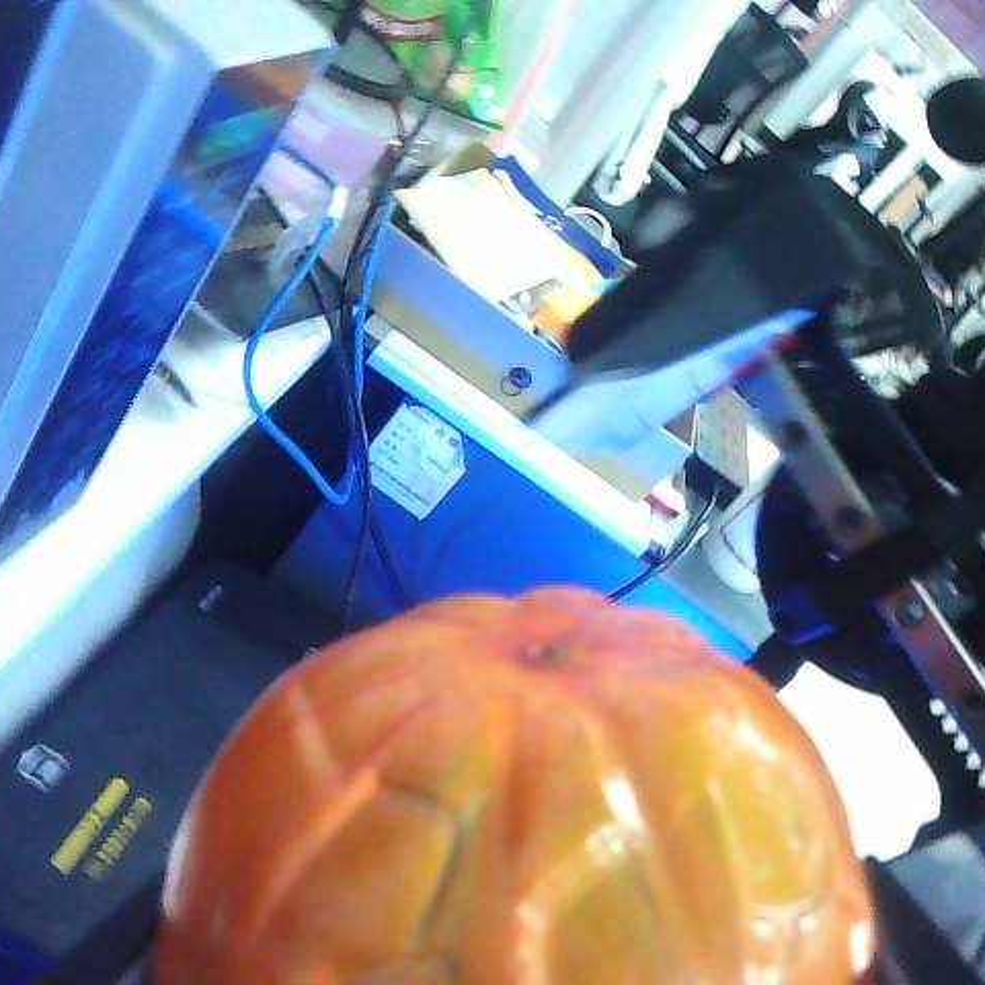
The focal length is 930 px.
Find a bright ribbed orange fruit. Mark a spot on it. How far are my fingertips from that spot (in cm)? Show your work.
Where the fingertips would meet: pixel (528, 867), depth ≈ 9.5 cm
Bright ribbed orange fruit: pixel (518, 813), depth ≈ 7.5 cm
Ahead = object depth - fingertip depth = 7.5 - 9.5 = -2.0 cm
Right of the fingertips ≈ 0.1 cm
Down from the fingertips ≈ -1.2 cm
Distance = √(ahead² + right² + down²) = √((-2.0)² + 0.1² + (-1.2)²) = 2.3 cm
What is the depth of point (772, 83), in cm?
379.3
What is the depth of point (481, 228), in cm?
74.7
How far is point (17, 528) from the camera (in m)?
0.363
